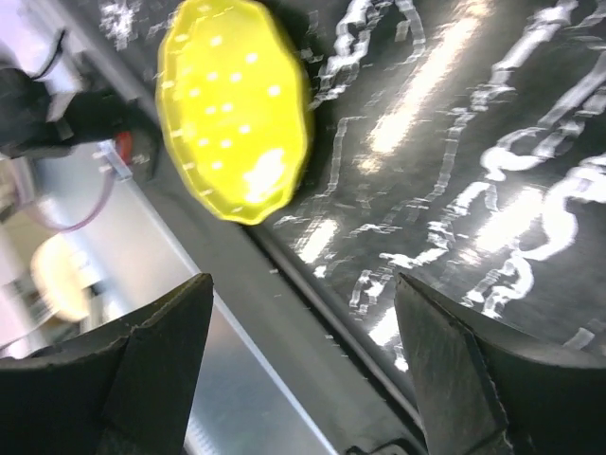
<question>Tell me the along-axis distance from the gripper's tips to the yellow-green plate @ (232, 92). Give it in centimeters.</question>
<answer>Approx. 22.3cm.</answer>
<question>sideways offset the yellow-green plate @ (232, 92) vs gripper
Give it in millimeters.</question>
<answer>63mm to the left.</answer>
